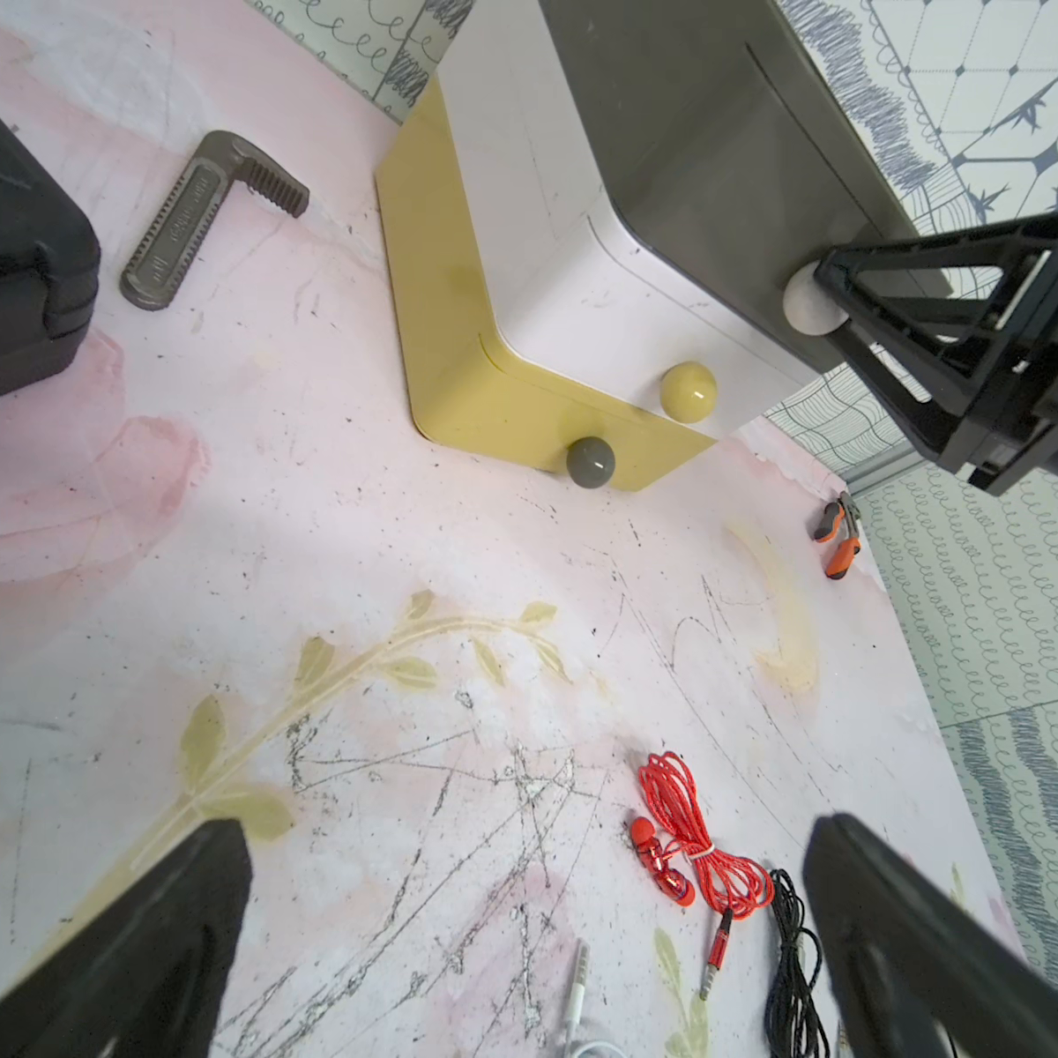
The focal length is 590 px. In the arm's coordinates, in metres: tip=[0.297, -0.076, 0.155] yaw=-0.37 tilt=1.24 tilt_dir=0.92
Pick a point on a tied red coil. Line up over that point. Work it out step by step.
Tied red coil: pixel (689, 852)
Where the gripper would land: (240, 932)
Gap right in the picture ≈ 0.220 m
Gap up in the picture ≈ 0.046 m
Picture right, in the arm's axes = (cos(yaw), sin(yaw)) = (cos(-0.37), sin(-0.37)) = (0.932, -0.362)
Picture up, in the arm's axes = (-sin(yaw), cos(yaw)) = (0.362, 0.932)
Move = gap right × picture right + gap up × picture up = 0.220 × (0.932, -0.362) + 0.046 × (0.362, 0.932) = (0.222, -0.037) m
New position = tip + move = (0.297, -0.076) + (0.222, -0.037) = (0.519, -0.113) m
Length of the move = √(0.222² + (-0.037)²) = 0.225 m
Already lined up (within 0.02 m)? 0.225 ≥ 0.02, so no
